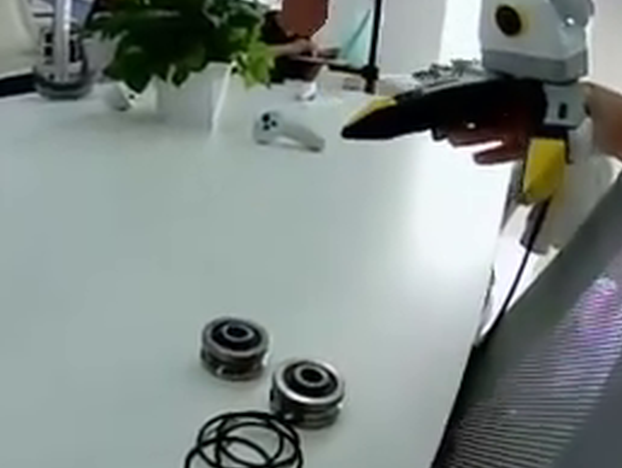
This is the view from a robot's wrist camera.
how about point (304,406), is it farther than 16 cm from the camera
yes
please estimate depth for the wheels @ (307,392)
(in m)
Estimated at 0.266 m.
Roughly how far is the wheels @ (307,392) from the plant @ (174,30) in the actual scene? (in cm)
About 77.5 cm.
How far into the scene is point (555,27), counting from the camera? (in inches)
It's 11.5 in away.
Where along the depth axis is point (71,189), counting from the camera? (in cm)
54.1 cm or so.
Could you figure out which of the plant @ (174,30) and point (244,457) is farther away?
The plant @ (174,30) sits farther back.
